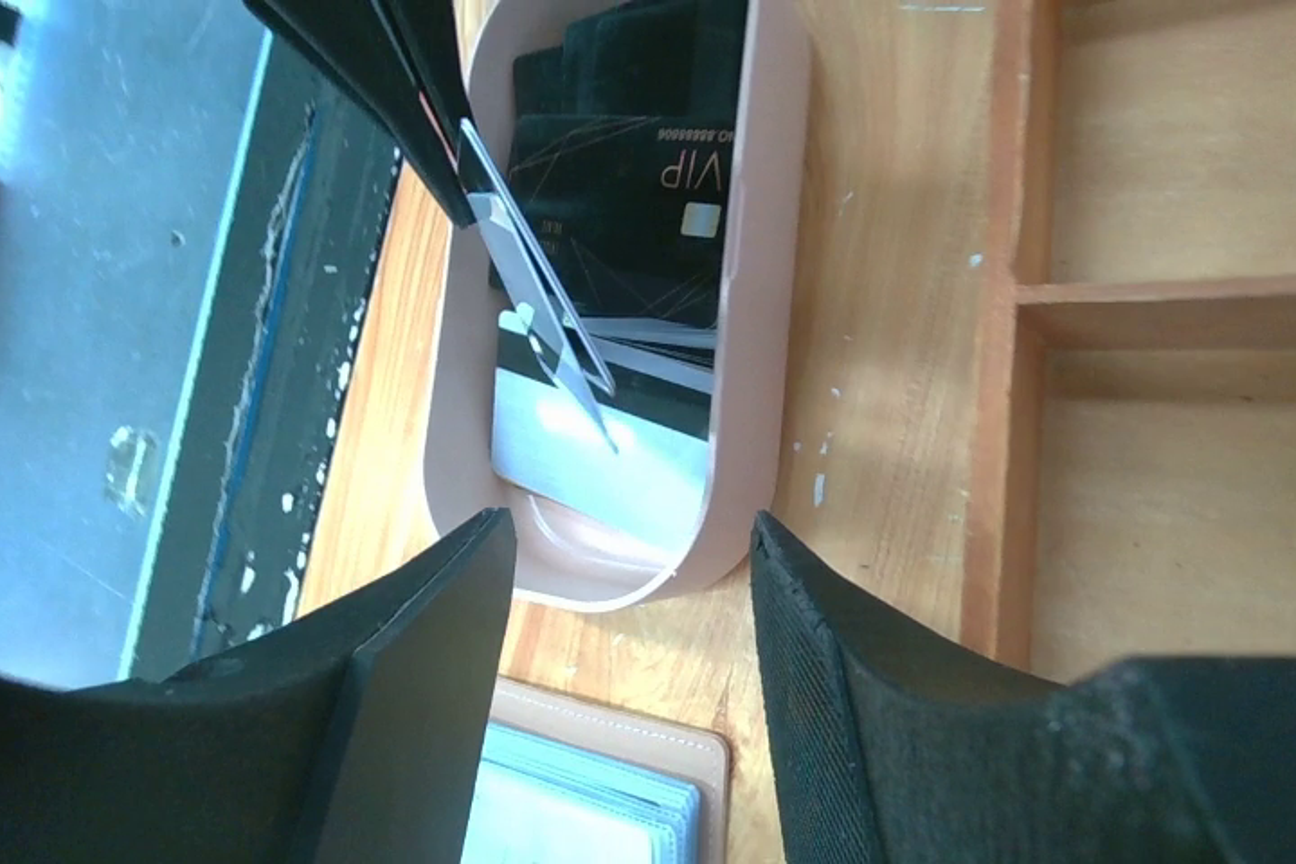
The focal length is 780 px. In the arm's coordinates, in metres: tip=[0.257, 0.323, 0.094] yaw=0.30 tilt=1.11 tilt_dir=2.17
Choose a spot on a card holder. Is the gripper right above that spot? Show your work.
Card holder: at (600, 801)
Going straight down, the gripper lands at: (701, 533)
Gap right in the picture ≈ -0.048 m
Gap up in the picture ≈ -0.073 m
Picture right, in the arm's axes = (cos(yaw), sin(yaw)) = (cos(0.30), sin(0.30)) = (0.955, 0.296)
Picture up, in the arm's axes = (-sin(yaw), cos(yaw)) = (-0.296, 0.955)
Move = gap right × picture right + gap up × picture up = -0.048 × (0.955, 0.296) + (-0.073) × (-0.296, 0.955) = (-0.024, -0.084) m
New position = tip + move = (0.257, 0.323) + (-0.024, -0.084) = (0.233, 0.239) m
Distance to move = √((-0.024)² + (-0.084)²) = 0.087 m
Lined up (within 0.02 m)? 0.087 ≥ 0.02, so no
